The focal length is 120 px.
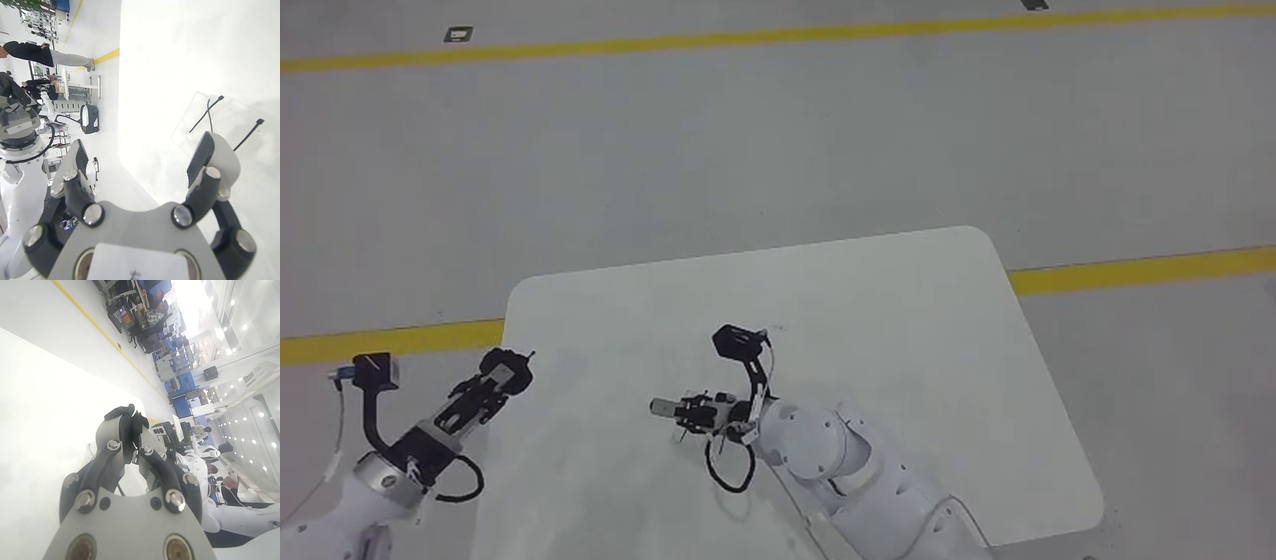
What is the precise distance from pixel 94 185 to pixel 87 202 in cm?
468.5

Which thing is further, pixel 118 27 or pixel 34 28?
pixel 34 28

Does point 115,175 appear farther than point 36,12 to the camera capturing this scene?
No

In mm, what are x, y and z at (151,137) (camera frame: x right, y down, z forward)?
(32, -9, 324)

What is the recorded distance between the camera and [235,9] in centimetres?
14.5

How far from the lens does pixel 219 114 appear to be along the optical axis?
0.183 meters

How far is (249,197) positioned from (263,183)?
0.028 metres

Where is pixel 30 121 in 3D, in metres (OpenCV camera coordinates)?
(-0.233, -0.040, 0.248)

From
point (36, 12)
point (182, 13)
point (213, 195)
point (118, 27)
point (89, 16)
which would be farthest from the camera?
point (36, 12)

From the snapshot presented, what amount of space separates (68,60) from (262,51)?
2.861m

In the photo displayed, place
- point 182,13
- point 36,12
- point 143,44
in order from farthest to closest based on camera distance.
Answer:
point 36,12
point 143,44
point 182,13

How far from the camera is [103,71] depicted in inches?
85.42

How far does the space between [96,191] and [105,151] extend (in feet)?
6.911

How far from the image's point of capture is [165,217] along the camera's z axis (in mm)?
60

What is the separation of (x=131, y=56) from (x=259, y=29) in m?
0.300

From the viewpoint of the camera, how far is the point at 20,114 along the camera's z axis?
8.81 inches

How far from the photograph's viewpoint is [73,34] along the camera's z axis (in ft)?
11.148

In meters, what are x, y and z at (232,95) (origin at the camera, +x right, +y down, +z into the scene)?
(0.133, -0.064, 0.165)

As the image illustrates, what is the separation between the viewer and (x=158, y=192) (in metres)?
0.331

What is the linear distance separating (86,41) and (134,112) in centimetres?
345.0

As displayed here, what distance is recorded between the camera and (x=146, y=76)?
0.992ft

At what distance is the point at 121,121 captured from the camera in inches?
17.95

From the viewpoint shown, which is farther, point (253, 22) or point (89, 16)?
point (89, 16)
